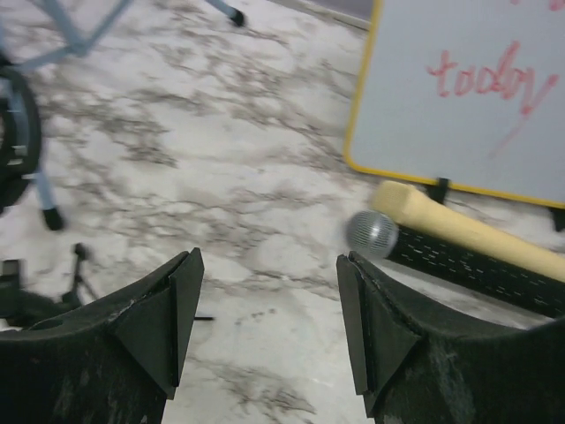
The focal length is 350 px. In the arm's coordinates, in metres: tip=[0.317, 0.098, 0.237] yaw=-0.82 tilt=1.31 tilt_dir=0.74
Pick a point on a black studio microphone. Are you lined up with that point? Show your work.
Black studio microphone: at (373, 234)
Spot straight below the gripper: (273, 328)
Error right in the image: about 0.098 m
Error up in the image: about 0.082 m
Image right, in the arm's axes = (cos(yaw), sin(yaw)) = (cos(-0.82), sin(-0.82)) = (0.682, -0.731)
Image up, in the arm's axes = (-sin(yaw), cos(yaw)) = (0.731, 0.682)
Move = error right * image right + error up * image up = 0.098 * (0.682, -0.731) + 0.082 * (0.731, 0.682) = (0.127, -0.016) m
Target = tip + move = (0.317, 0.098) + (0.127, -0.016) = (0.444, 0.082) m
Length of the move = sqrt(0.127^2 + (-0.016)^2) = 0.128 m
Lined up (within 0.02 m)? 0.128 >= 0.02, so no
